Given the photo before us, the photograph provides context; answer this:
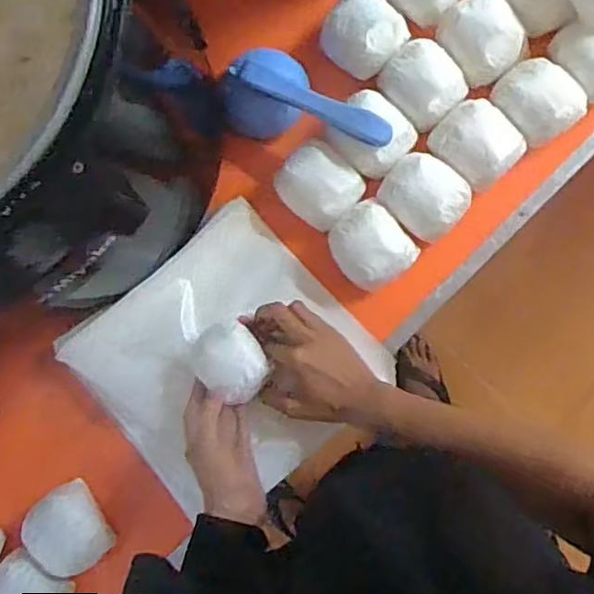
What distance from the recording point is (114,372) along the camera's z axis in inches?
26.91

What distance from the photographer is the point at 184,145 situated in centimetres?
63.2

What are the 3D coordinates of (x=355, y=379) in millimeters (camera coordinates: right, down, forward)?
(55, 78, 601)

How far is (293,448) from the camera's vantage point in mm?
660

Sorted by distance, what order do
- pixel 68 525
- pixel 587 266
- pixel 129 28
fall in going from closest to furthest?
pixel 129 28 < pixel 68 525 < pixel 587 266

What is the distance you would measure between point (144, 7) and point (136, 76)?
0.183ft

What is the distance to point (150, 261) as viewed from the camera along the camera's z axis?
653 mm

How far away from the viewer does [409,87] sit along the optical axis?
638mm

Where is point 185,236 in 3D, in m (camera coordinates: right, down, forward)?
(-0.117, -0.064, 0.673)

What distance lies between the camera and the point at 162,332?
68.3cm

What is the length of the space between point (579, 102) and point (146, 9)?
0.41 meters

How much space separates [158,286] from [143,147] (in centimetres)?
14.7

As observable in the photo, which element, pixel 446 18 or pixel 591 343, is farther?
pixel 591 343

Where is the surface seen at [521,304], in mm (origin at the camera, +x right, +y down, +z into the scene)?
(515, 17, 1464)

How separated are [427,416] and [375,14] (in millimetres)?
407

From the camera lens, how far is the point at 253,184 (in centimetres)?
70.1

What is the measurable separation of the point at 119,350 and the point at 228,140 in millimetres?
249

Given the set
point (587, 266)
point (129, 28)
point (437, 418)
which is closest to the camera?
point (129, 28)

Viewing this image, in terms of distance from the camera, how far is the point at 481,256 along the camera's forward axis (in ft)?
2.19

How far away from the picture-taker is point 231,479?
1.838 ft

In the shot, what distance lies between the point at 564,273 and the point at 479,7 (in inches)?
37.42

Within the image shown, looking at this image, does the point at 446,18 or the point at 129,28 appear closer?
the point at 129,28

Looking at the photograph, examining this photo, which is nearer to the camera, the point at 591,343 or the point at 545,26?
the point at 545,26
